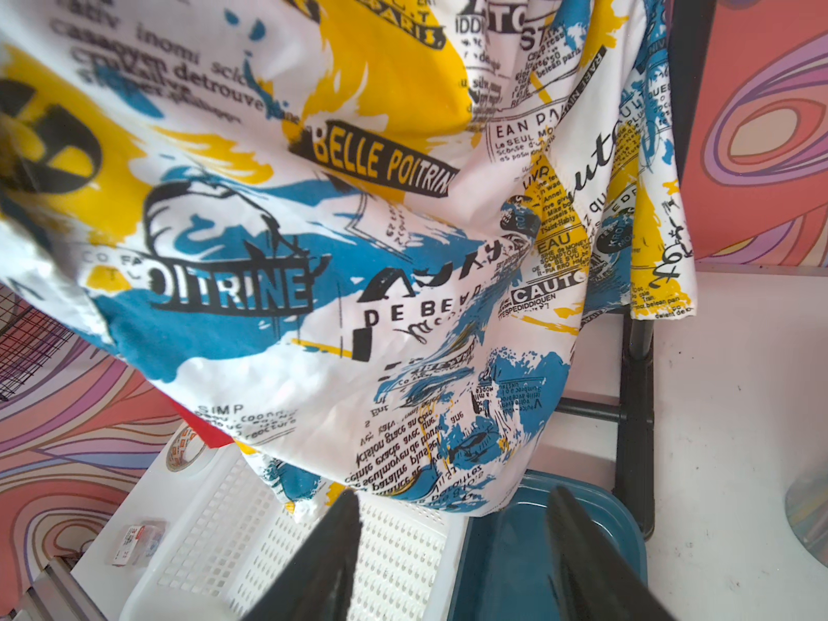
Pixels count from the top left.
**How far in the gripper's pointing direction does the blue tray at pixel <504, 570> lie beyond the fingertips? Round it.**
In the gripper's forward direction, the gap from the tips to the blue tray at pixel <504, 570> measures 16 cm.

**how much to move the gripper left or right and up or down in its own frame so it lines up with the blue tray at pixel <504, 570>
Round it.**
To center the blue tray at pixel <504, 570> on the tool axis, the gripper moves 6 cm right and 33 cm down.

